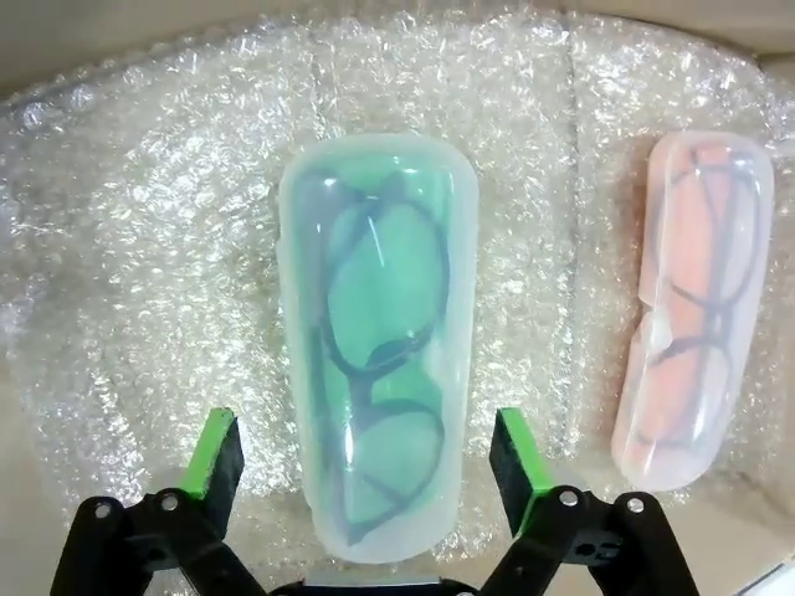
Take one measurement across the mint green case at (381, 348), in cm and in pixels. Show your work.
Physical size ≈ 6.5 cm
Edges: (290, 348), (470, 348)
Size in the image = 470 - 290 = 180 px
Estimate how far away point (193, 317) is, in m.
0.154
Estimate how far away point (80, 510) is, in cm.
7.7
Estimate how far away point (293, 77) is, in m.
0.128
